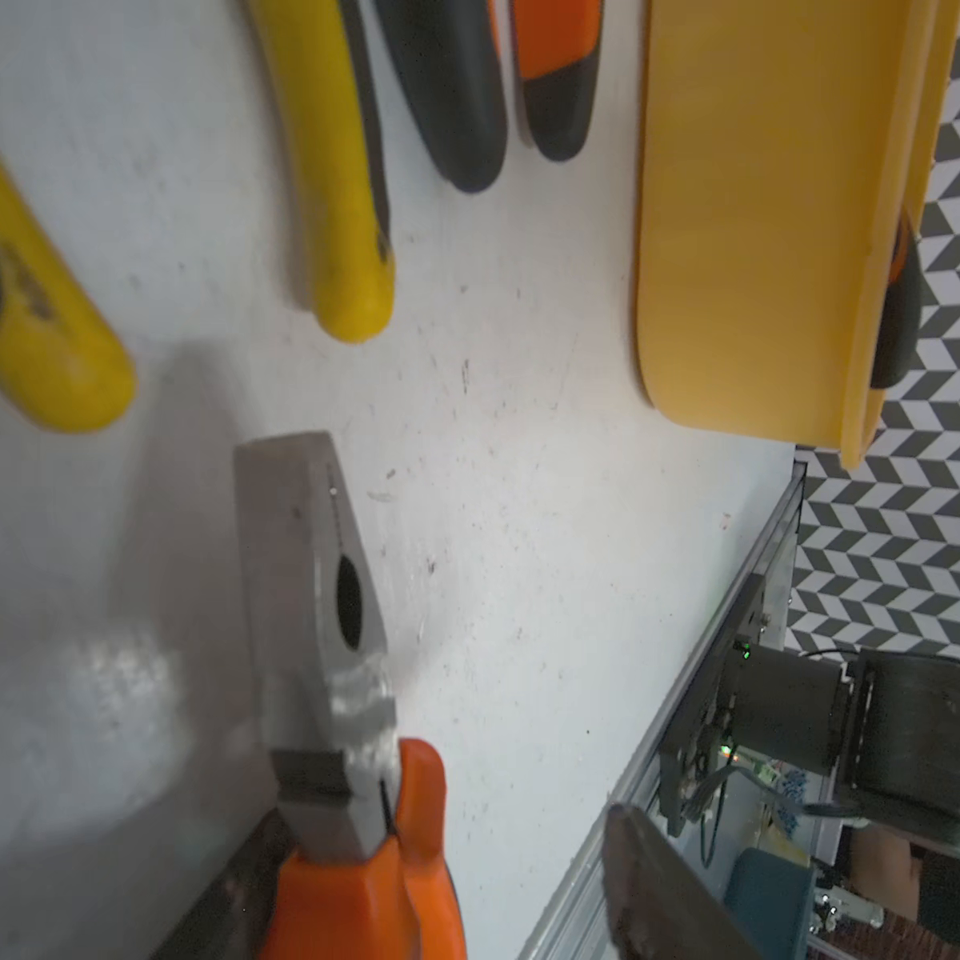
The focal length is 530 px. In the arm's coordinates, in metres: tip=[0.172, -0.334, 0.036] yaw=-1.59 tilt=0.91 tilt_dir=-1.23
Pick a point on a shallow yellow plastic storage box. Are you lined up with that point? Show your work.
Shallow yellow plastic storage box: at (792, 91)
Where the gripper would land if it went straight down: (428, 820)
Gap right in the image ≈ 0.103 m
Gap up in the image ≈ 0.138 m
Image right, in the arm's axes = (cos(yaw), sin(yaw)) = (cos(-1.59), sin(-1.59)) = (-0.019, -1.000)
Image up, in the arm's axes = (-sin(yaw), cos(yaw)) = (1.000, -0.019)
Move = gap right × image right + gap up × image up = 0.103 × (-0.019, -1.000) + 0.138 × (1.000, -0.019) = (0.136, -0.106) m
Target = tip + move = (0.172, -0.334) + (0.136, -0.106) = (0.308, -0.440) m
Length of the move = √(0.136² + (-0.106)²) = 0.172 m
Lined up (within 0.02 m)? 0.172 ≥ 0.02, so no
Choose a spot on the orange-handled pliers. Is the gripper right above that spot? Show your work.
Orange-handled pliers: at (366, 888)
Where the gripper would land if it went straight down: (428, 820)
Gap right in the image ≈ -0.021 m
Gap up in the image ≈ 0.007 m, after correcting for the viewing angle (in raw pixels, the point is below the landing spot)
Image right, in the arm's axes = (cos(yaw), sin(yaw)) = (cos(-1.59), sin(-1.59)) = (-0.019, -1.000)
Image up, in the arm's axes = (-sin(yaw), cos(yaw)) = (1.000, -0.019)
Move = gap right × image right + gap up × image up = -0.021 × (-0.019, -1.000) + 0.007 × (1.000, -0.019) = (0.007, 0.021) m
Target = tip + move = (0.172, -0.334) + (0.007, 0.021) = (0.179, -0.313) m
Length of the move = √(0.007² + 0.021²) = 0.022 m
Lined up (within 0.02 m)? 0.022 ≥ 0.02, so no
